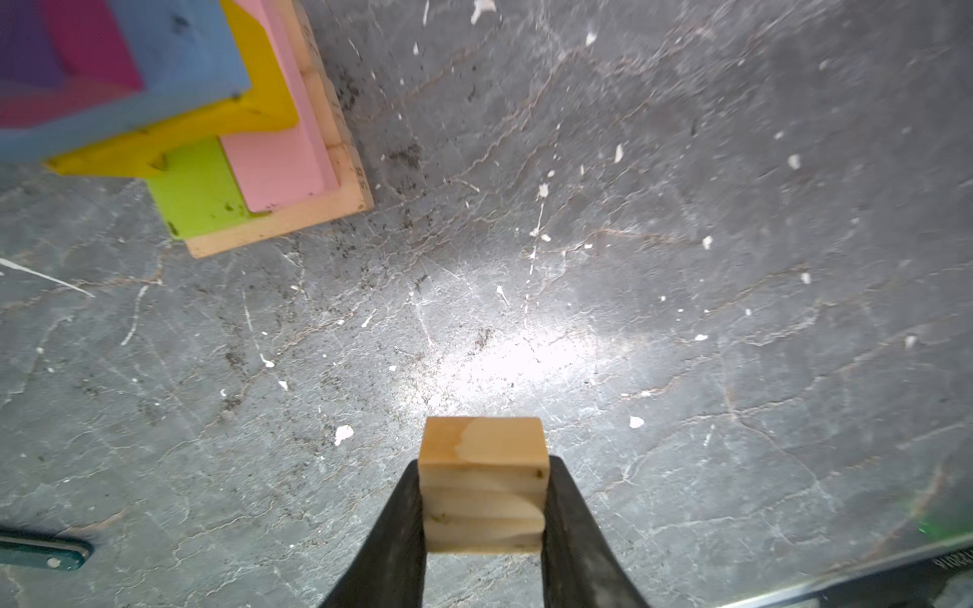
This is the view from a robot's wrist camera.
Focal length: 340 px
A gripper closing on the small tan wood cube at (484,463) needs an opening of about 29 millimetres.
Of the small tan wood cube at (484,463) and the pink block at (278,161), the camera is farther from the pink block.
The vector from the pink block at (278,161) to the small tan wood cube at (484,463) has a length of 115 millimetres.
